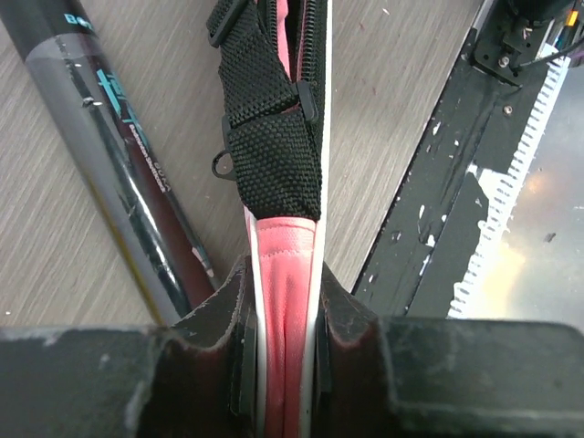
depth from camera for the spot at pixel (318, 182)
98 millimetres.
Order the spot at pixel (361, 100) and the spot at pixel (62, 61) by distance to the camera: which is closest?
The spot at pixel (62, 61).
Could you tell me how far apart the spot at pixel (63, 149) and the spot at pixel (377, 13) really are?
358 millimetres.
